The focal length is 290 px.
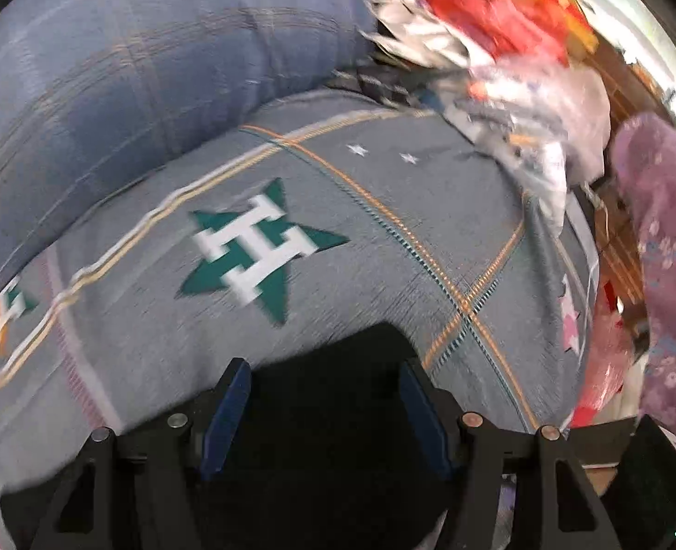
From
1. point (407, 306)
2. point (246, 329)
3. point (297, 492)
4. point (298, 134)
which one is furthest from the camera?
point (298, 134)

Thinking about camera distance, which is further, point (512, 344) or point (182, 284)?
point (512, 344)

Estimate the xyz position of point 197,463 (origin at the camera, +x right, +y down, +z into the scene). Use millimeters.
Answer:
(-35, 47, 53)

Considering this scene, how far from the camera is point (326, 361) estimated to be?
145 millimetres

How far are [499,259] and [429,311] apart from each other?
99 mm

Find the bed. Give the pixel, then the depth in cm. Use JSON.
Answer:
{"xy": [373, 255], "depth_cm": 19.1}

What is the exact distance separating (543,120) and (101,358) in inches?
19.22

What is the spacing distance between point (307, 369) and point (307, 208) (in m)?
0.114

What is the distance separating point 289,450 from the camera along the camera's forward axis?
0.367 ft

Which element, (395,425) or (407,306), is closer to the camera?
(395,425)

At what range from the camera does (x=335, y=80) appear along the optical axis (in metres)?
0.318

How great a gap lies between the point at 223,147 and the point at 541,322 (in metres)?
0.337

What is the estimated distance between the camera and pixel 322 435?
119 millimetres

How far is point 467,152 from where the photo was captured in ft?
0.943

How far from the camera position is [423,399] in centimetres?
8.6

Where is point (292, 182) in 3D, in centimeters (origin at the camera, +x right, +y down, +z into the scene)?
(-3.5, -7.1, 21.0)

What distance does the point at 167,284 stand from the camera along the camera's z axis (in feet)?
0.502

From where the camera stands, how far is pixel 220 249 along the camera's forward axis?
0.171m

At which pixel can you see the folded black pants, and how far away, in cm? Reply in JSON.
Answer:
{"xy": [327, 440], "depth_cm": 11.8}
